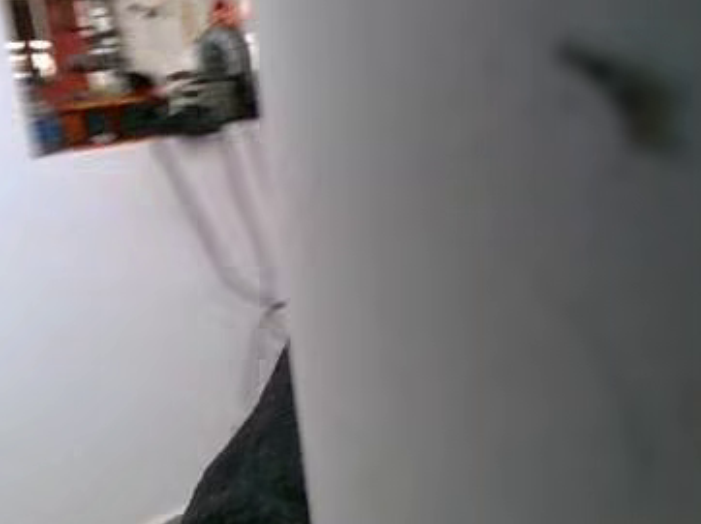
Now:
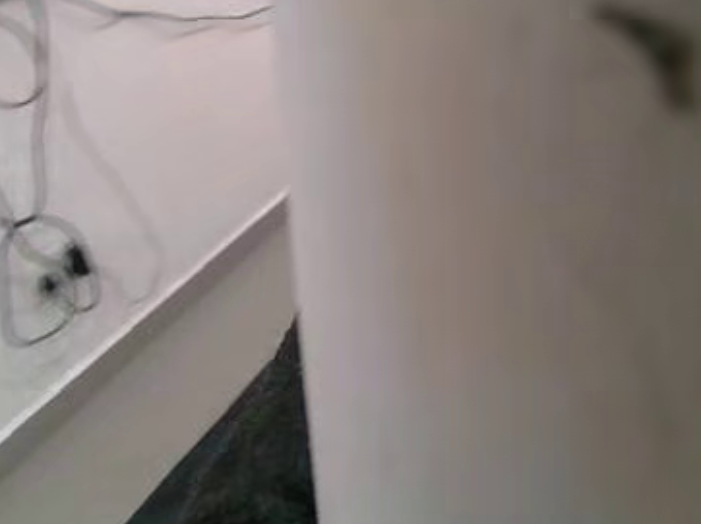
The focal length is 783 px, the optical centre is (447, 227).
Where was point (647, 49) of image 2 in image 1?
moved
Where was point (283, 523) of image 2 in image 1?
on the gripper
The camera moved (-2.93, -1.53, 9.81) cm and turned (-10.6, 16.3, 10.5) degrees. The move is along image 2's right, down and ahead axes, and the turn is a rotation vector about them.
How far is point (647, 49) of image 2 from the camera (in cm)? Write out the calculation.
Same point in image 1: it moved, so can't triangulate
Depth by eye: about 4.3 cm
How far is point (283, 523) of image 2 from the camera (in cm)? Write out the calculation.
Same point in image 1: it moves with the camera, so can't triangulate
Depth by eye: about 7.0 cm
